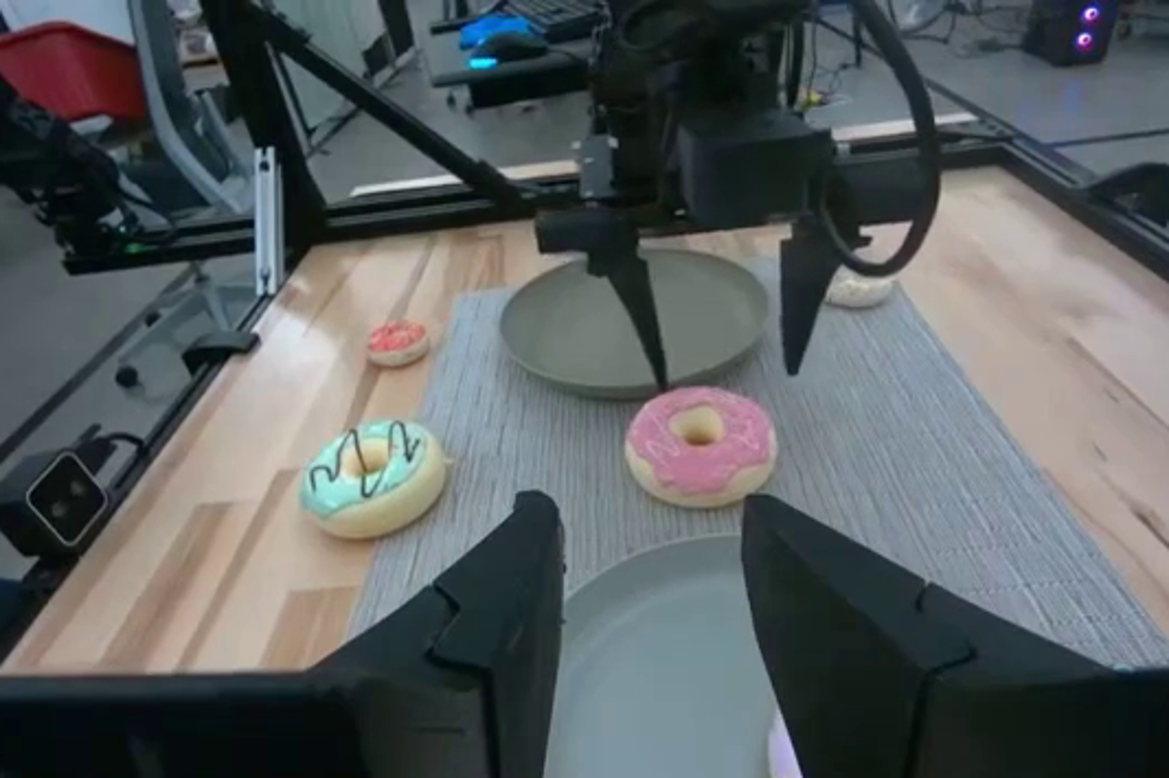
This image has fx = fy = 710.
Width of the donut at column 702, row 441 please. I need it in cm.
Close to 8.0 cm.

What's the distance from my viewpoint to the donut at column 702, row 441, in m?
Estimated at 0.409 m.

